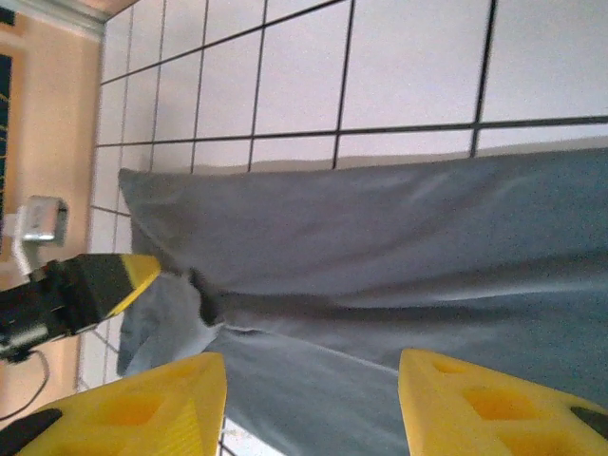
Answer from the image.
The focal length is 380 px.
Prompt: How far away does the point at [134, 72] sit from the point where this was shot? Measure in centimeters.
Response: 52.2 cm

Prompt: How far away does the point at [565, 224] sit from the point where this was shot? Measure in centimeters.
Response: 18.1 cm

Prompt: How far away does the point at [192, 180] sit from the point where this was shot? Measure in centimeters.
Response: 38.6 cm

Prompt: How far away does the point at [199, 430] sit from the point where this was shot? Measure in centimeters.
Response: 7.4 cm

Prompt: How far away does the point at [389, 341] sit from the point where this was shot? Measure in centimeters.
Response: 23.6 cm

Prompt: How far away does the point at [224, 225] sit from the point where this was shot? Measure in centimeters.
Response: 35.8 cm

